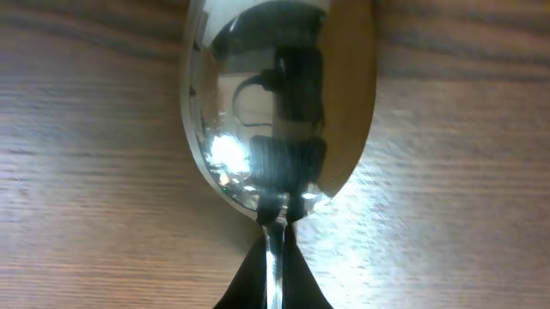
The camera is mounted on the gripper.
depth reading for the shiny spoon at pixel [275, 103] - 2.6 inches.
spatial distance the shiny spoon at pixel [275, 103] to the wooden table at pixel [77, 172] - 2.5 inches.
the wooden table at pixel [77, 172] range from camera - 3.2 inches.
